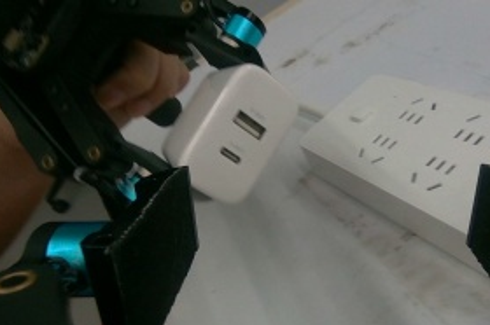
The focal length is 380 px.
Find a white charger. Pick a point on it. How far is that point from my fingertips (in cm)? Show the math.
Where the fingertips would meet: at (332, 231), depth: about 11.2 cm
White charger: at (237, 117), depth: about 14.4 cm
Ahead = object depth - fingertip depth = 14.4 - 11.2 = 3.2 cm
Right of the fingertips: about -3.4 cm
Down from the fingertips: about -4.1 cm
Total distance = sqrt(ahead^2 + right^2 + down^2) = sqrt(3.2^2 + (-3.4)^2 + (-4.1)^2) = 6.2 cm
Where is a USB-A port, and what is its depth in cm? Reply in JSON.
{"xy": [231, 156], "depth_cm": 14.7}
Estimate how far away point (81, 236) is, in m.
0.081
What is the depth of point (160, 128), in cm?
44.1
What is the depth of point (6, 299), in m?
0.063
